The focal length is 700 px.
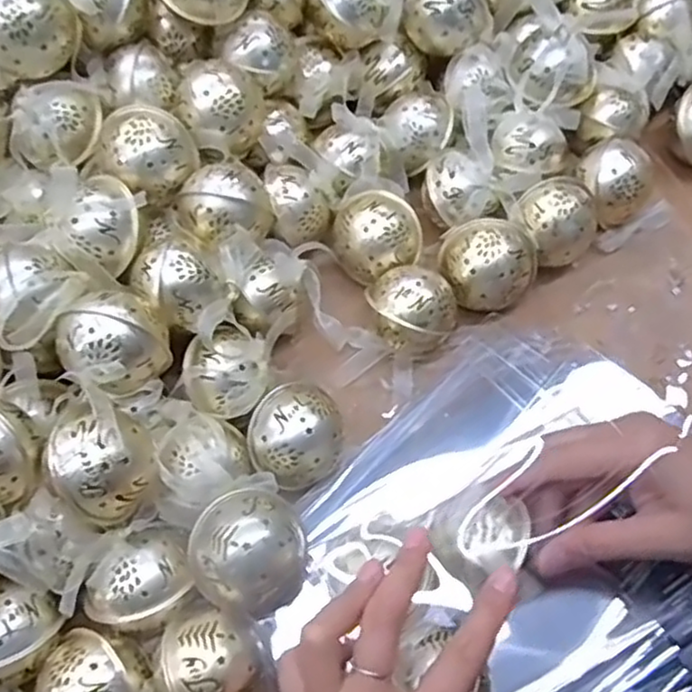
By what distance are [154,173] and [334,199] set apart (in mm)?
118

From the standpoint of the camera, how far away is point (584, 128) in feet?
1.62

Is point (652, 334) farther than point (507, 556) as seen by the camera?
Yes

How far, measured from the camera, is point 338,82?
0.51 meters

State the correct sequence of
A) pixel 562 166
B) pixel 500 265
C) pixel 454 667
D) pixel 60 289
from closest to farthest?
pixel 454 667 → pixel 60 289 → pixel 500 265 → pixel 562 166

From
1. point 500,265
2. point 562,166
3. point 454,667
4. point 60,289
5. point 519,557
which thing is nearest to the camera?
point 454,667

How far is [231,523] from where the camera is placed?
1.141ft

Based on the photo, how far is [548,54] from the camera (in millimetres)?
477

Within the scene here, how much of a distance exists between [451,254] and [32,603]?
1.022 feet

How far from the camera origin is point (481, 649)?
0.30 metres

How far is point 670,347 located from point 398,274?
19.1 centimetres

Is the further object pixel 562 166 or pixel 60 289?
pixel 562 166

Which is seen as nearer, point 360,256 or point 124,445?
point 124,445

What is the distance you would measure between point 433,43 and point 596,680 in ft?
1.36

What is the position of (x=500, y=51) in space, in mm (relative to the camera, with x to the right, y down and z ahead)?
(107, -204, 498)

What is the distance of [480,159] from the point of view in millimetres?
461

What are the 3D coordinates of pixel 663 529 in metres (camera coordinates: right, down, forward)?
(0.153, 0.089, 0.336)

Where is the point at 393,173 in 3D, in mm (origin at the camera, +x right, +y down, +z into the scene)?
(32, -117, 486)

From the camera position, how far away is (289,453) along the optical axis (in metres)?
0.38

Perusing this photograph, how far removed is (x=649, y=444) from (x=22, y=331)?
12.76 inches

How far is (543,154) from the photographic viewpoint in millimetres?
481

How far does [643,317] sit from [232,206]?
28.1 centimetres

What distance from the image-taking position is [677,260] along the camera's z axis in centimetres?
49.4
